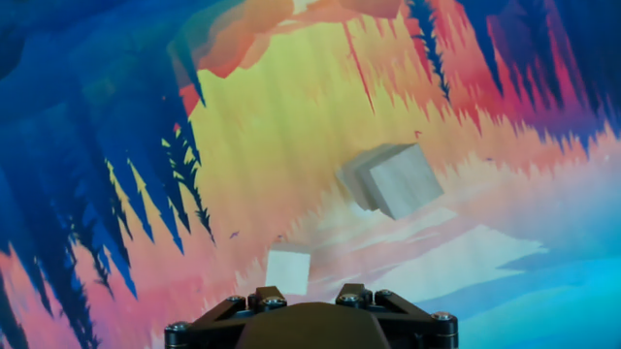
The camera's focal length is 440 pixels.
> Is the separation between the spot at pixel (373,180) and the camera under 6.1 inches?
no
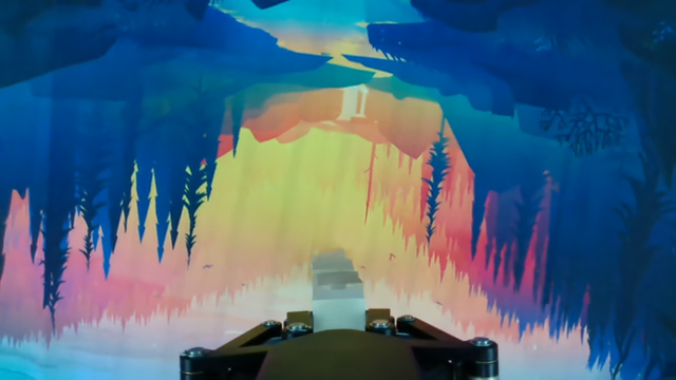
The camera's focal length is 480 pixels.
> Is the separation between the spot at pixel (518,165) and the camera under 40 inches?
yes
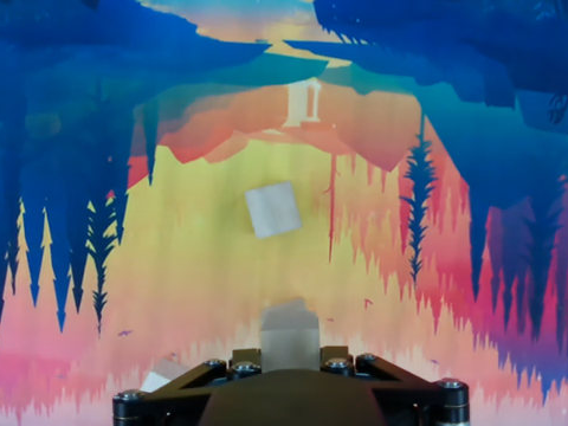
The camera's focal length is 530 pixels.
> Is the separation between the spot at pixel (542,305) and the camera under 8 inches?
no
